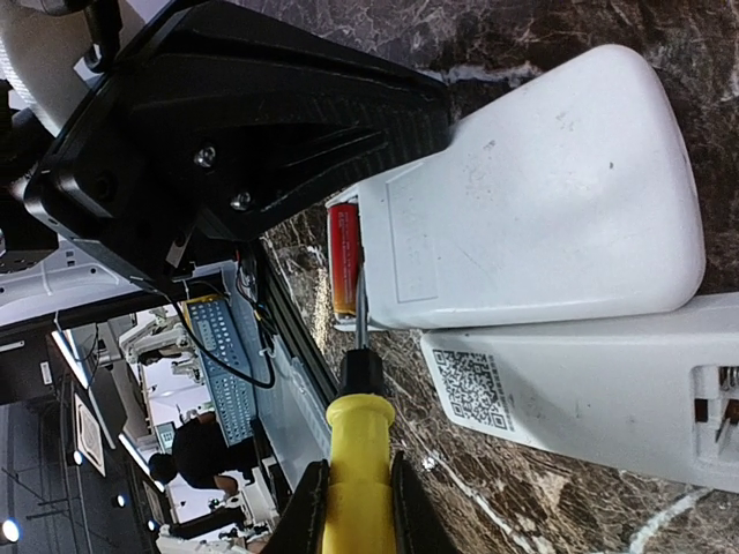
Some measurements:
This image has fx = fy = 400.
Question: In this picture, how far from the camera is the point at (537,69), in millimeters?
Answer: 88

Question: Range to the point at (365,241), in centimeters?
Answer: 13.0

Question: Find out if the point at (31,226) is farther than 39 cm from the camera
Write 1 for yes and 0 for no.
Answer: 0

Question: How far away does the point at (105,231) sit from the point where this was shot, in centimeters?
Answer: 8.9

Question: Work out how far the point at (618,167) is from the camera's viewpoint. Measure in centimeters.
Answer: 5.9

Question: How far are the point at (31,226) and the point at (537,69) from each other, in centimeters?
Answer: 23.2

